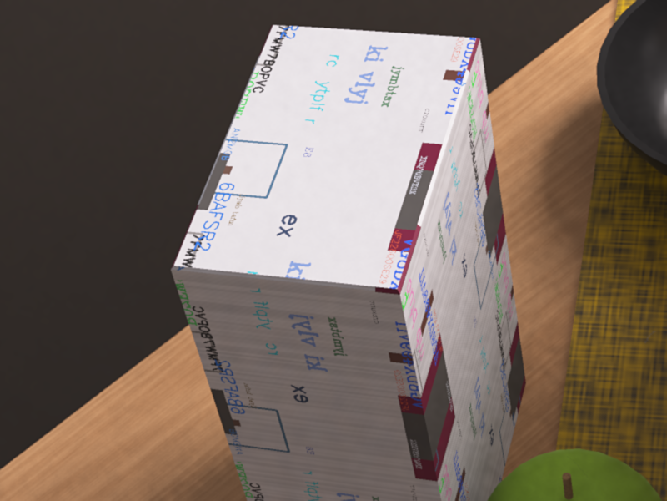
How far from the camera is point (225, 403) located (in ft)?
1.808

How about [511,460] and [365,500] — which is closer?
[365,500]

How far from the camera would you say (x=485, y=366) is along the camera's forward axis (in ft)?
1.971

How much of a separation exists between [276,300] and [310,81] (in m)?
0.074

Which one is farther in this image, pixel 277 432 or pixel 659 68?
pixel 659 68

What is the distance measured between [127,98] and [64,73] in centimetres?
4.7

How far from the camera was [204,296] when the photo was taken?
1.689ft

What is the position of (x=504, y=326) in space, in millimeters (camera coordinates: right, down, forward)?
(55, 24, 622)

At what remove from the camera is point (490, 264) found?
1.948ft

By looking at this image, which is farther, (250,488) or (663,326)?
(663,326)

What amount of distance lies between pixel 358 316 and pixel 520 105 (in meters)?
0.274

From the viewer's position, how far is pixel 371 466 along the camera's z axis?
0.556 metres

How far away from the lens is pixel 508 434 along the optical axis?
2.119ft

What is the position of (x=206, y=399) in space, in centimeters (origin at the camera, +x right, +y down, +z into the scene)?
(-4.5, 5.3, 68.6)

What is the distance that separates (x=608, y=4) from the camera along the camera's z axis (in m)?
0.790

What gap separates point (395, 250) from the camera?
19.72 inches

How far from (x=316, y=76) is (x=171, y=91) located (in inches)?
17.48
